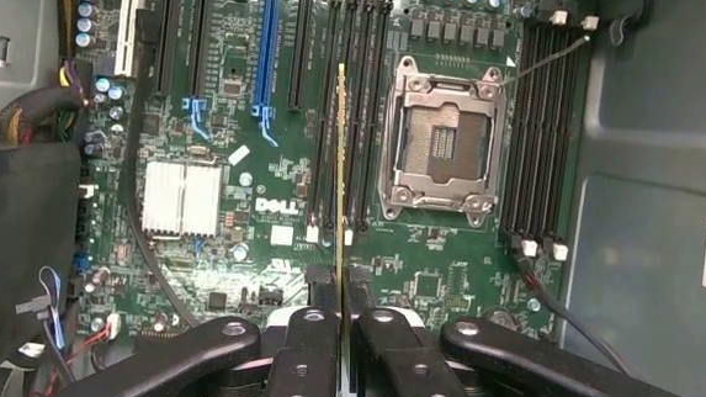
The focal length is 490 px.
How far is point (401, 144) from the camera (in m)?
0.30
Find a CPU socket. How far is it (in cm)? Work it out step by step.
Location: (444, 120)
Opposite edges: (436, 210), (447, 76)
Span in pixels = √((447 - 436)² + (210 - 76)²) = 134 px
Real span ≈ 8.4 cm
Distance = focal length × real span / span in pixels = 490 × 8.4 / 134 = 30.7 cm
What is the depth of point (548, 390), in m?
0.09
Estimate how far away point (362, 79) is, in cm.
30.1
